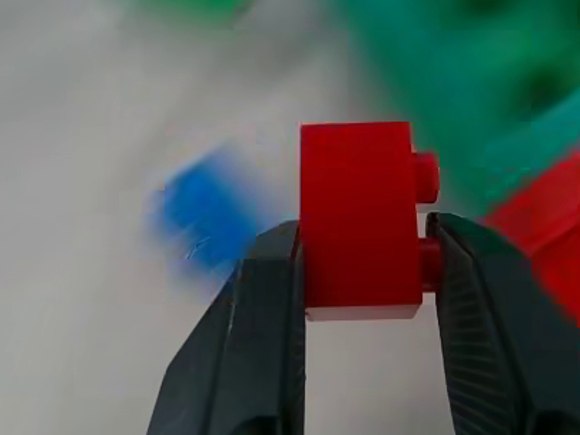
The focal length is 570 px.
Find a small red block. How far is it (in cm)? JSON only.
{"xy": [357, 216], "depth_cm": 9.3}
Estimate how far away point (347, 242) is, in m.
0.091
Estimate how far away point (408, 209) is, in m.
0.093
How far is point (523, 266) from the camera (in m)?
0.075
